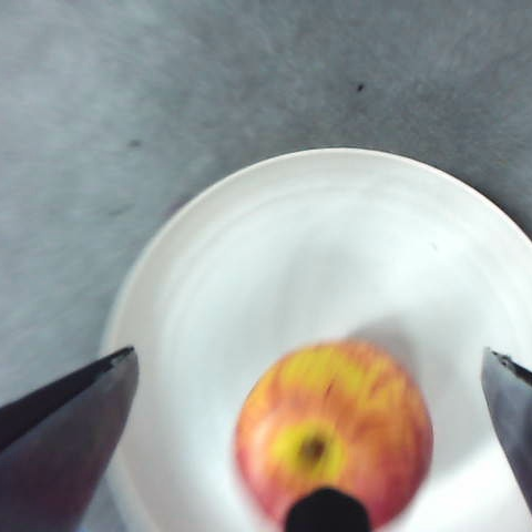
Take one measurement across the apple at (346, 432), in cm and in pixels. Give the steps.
Real size ≈ 6.6 cm
Edges: (236, 429), (432, 436)
Apparent size = √((432 − 236)² + (436 − 429)²) = 196 px
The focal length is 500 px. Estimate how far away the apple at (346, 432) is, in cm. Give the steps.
Distance = focal length × real size / apparent size = 500 × 6.6 / 196 = 16.8 cm
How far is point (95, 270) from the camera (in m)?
0.263
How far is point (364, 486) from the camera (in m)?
0.153
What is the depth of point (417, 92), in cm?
23.8
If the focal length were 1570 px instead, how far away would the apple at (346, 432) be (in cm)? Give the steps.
Distance = focal length × real size / apparent size = 1570 × 6.6 / 196 = 52.9 cm
